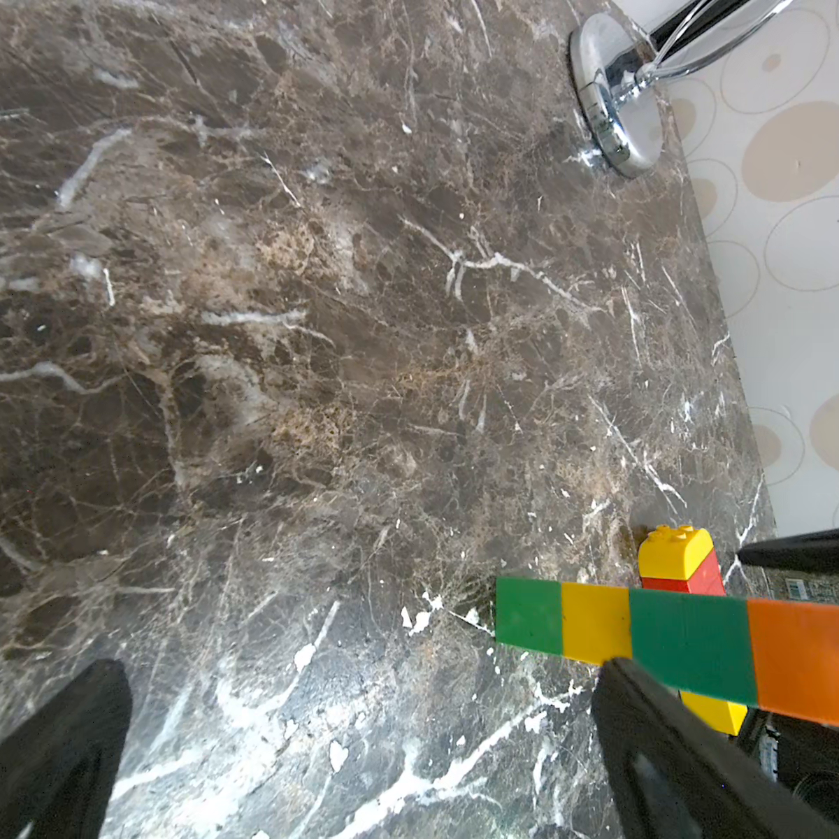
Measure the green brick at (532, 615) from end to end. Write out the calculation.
True span ~ 3.4 cm
Endpoints: (496, 615), (562, 616)
Span in the image = sqrt((562 - 496)**2 + (616 - 615)**2) = 66 px
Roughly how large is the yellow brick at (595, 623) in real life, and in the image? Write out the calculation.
True span ~ 2.9 cm
Endpoints: (563, 624), (630, 622)
Span in the image = sqrt((630 - 563)**2 + (624 - 622)**2) = 67 px
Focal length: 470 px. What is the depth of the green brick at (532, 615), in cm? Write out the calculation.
Depth = focal length * true span / span in the image = 470 * 3.4 / 66 = 24.2 cm
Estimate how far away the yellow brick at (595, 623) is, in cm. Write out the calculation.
Depth = focal length * true span / span in the image = 470 * 2.9 / 67 = 20.3 cm
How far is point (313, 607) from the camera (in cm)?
18.8
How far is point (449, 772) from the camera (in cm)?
21.6
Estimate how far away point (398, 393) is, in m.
0.235
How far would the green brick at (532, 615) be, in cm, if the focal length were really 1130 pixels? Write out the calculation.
Depth = focal length * true span / span in the image = 1130 * 3.4 / 66 = 58.2 cm
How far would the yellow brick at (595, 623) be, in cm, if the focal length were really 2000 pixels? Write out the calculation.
Depth = focal length * true span / span in the image = 2000 * 2.9 / 67 = 86.6 cm
